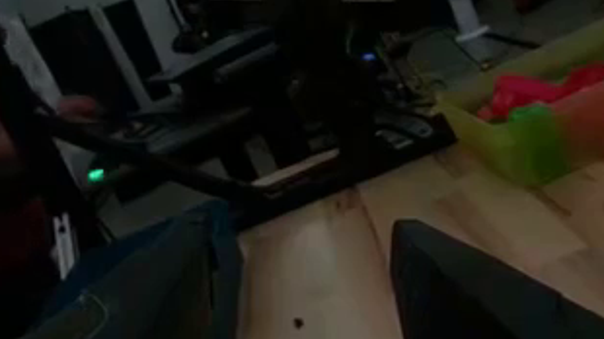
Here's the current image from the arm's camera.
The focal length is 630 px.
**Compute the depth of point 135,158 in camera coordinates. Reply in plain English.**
Roughly 0.737 m from the viewpoint.

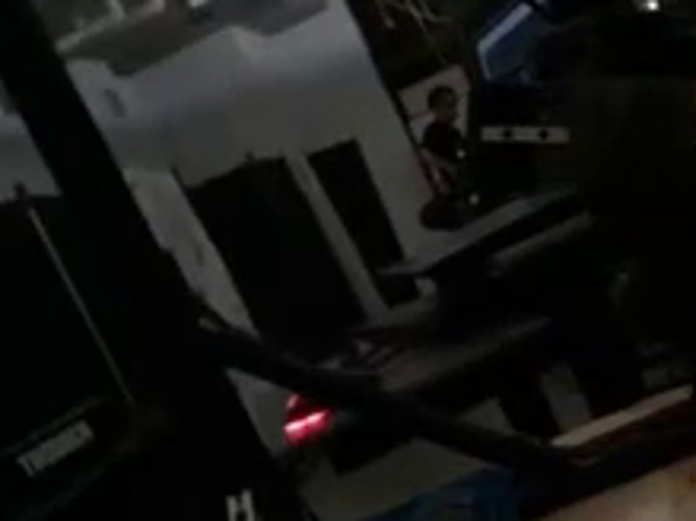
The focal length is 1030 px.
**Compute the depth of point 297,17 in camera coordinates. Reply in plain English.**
Roughly 5.163 m from the viewpoint.

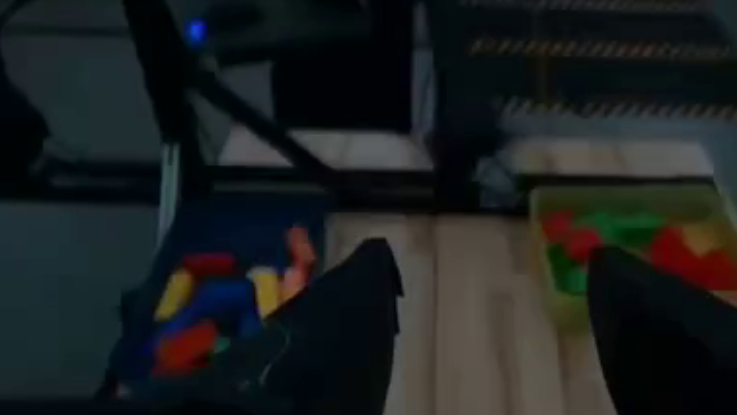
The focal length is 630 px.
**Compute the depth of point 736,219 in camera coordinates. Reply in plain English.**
Roughly 0.768 m from the viewpoint.

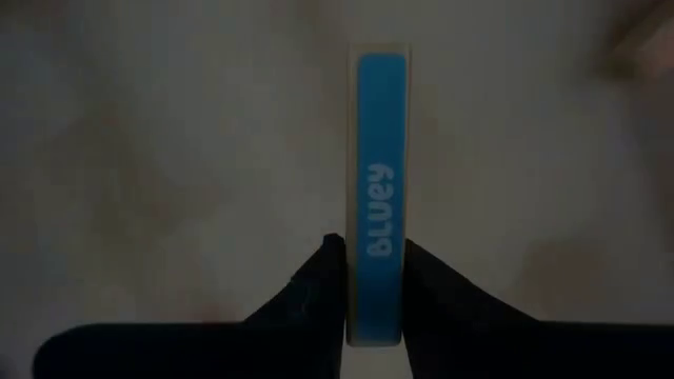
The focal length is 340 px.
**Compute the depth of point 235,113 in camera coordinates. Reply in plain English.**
Roughly 0.182 m from the viewpoint.

